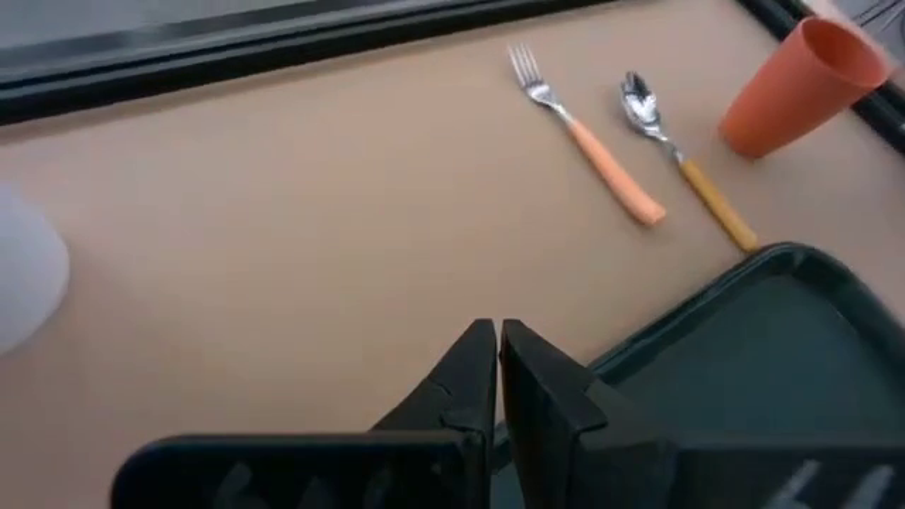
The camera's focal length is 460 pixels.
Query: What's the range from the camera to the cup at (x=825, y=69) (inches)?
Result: Maybe 13.6 in.
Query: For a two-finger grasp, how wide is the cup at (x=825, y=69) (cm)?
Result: The cup at (x=825, y=69): about 7.0 cm.
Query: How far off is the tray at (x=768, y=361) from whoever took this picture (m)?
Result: Approximately 0.328 m.
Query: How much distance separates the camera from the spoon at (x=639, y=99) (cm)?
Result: 41.2 cm, roughly.
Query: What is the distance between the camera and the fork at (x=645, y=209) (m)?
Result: About 0.358 m.
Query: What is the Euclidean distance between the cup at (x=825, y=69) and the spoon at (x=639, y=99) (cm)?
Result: The distance is about 13.3 cm.
